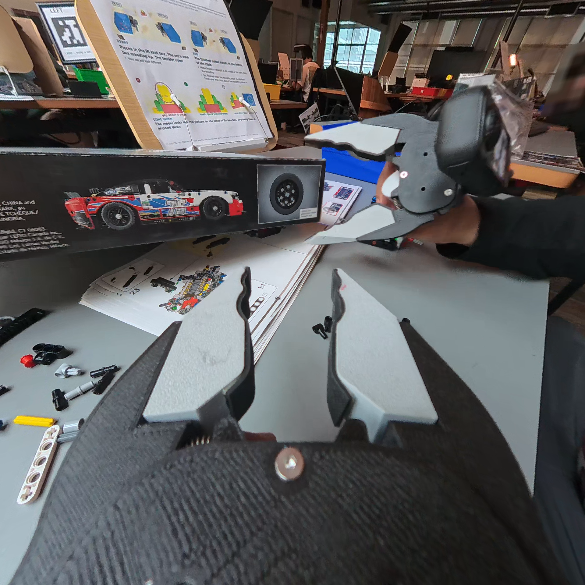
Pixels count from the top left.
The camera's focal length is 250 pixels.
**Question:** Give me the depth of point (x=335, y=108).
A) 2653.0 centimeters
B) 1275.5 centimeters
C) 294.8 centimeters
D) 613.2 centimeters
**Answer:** C) 294.8 centimeters

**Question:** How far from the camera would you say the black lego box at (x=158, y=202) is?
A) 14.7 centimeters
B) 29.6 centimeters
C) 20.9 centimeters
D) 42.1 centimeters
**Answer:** C) 20.9 centimeters

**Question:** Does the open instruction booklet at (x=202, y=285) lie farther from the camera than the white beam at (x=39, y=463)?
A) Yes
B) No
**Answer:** A) Yes

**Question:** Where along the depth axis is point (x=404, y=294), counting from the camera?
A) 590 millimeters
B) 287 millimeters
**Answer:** B) 287 millimeters

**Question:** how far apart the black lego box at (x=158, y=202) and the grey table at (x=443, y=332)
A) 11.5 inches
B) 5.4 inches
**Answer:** A) 11.5 inches

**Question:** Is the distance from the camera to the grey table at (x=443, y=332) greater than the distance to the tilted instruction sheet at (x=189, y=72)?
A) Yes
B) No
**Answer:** B) No

